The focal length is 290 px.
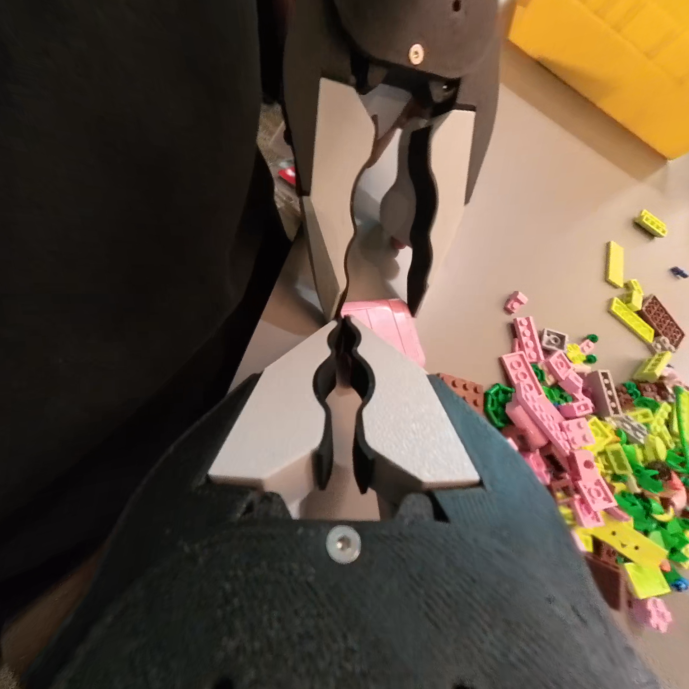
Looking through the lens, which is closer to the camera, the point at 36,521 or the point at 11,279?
the point at 11,279

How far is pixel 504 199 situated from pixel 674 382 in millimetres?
213

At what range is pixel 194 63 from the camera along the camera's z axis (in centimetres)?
8.8

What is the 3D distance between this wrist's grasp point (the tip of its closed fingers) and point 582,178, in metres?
0.322

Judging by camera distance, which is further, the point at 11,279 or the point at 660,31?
the point at 660,31

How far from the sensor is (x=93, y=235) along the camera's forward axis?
0.082 m

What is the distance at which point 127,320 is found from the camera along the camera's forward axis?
3.66 inches

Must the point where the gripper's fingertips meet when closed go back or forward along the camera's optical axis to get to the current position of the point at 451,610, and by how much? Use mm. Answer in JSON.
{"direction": "back", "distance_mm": 110}

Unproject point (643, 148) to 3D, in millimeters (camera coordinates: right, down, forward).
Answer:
(371, -243, 359)

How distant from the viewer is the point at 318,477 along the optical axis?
0.251 ft

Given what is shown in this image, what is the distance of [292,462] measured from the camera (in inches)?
2.63

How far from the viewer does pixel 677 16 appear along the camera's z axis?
0.267m

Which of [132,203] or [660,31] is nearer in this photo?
[132,203]

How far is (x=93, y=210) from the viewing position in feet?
0.265

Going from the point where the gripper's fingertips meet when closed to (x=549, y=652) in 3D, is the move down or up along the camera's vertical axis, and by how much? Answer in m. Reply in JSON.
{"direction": "down", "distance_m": 0.056}

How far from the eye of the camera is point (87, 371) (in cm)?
8.7

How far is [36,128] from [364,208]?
16.0 cm

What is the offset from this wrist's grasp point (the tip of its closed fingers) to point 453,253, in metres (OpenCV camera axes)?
(0.079, -0.051, 0.058)

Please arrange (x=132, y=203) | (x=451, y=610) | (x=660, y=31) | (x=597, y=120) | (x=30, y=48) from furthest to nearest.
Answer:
(x=597, y=120), (x=660, y=31), (x=132, y=203), (x=30, y=48), (x=451, y=610)

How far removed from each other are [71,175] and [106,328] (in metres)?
0.041

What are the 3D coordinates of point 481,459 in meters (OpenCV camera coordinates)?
(0.032, 0.027, 0.068)

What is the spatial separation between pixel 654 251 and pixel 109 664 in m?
0.461

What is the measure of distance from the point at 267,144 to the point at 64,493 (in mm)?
217

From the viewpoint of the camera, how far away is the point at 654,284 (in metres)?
0.283

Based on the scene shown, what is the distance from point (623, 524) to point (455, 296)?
0.176 m

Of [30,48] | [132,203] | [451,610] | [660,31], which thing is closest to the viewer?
[451,610]

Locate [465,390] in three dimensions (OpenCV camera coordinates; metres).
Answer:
(0.075, 0.029, 0.178)
